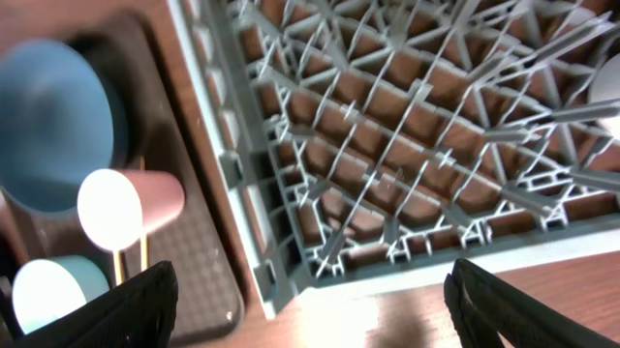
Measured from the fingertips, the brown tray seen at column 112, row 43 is 0.418m away.
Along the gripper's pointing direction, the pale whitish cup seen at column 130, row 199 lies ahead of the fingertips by 0.186m.
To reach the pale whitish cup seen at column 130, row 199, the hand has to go left.
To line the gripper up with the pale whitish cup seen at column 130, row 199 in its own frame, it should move 0.169m to the left and 0.076m down.
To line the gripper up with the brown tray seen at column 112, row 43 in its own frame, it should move 0.240m to the left and 0.057m up.
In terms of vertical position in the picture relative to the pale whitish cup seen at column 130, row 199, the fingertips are further down.
